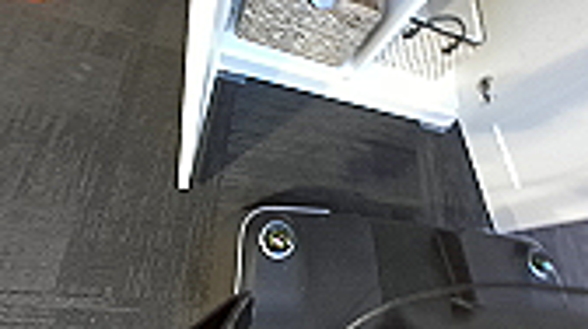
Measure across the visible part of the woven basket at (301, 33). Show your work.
True size ≈ 32.4 cm
Opposite edges: (239, 33), (369, 33)
Apparent size = 369 − 239 = 130 px
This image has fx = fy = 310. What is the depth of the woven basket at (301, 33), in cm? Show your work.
Distance = focal length × true size ÷ apparent size = 310 × 32.4 ÷ 130 = 77.3 cm
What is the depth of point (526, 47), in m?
0.852
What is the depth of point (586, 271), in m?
1.039
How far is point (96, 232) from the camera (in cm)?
63.6
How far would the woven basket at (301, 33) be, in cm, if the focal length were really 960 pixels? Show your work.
Distance = focal length × true size ÷ apparent size = 960 × 32.4 ÷ 130 = 239.3 cm
